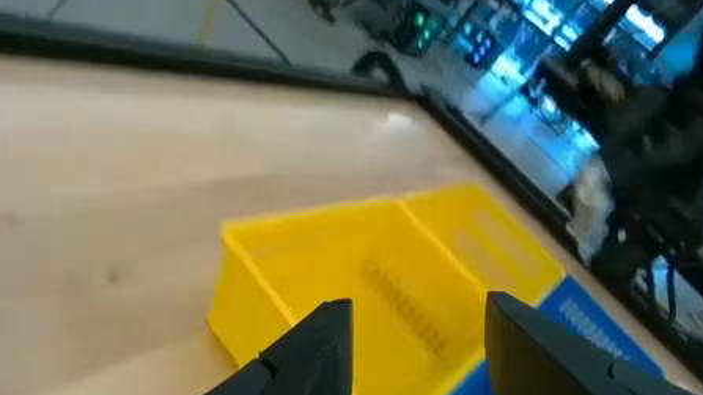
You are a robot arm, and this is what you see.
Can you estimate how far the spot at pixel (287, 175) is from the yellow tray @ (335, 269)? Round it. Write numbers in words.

Four inches

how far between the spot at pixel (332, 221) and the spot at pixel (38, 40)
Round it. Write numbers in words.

Eight inches

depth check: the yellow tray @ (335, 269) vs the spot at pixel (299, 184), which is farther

The spot at pixel (299, 184)

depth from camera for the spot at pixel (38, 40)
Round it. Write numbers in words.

Twelve inches

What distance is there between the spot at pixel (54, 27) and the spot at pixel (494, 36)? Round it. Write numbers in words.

One hundred fifty inches

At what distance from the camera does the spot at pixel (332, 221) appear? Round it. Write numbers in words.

Eleven inches

